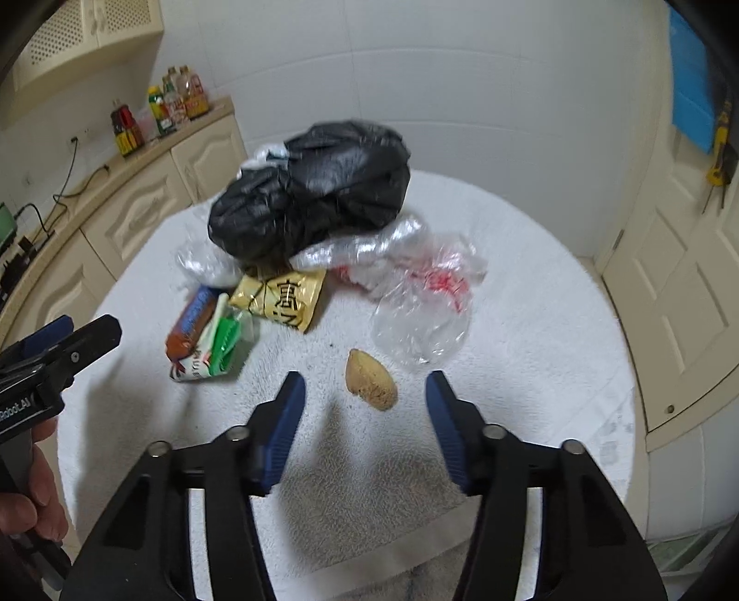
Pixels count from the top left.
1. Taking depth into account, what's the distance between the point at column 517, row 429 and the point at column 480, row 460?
The distance of the point at column 517, row 429 from the point at column 480, row 460 is about 8.3 cm.
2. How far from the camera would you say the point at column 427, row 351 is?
The depth at the point at column 427, row 351 is 16.3 cm.
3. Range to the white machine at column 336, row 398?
I'd need a view that shows the white machine, and this one doesn't.
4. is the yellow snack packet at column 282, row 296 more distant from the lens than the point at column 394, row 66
No
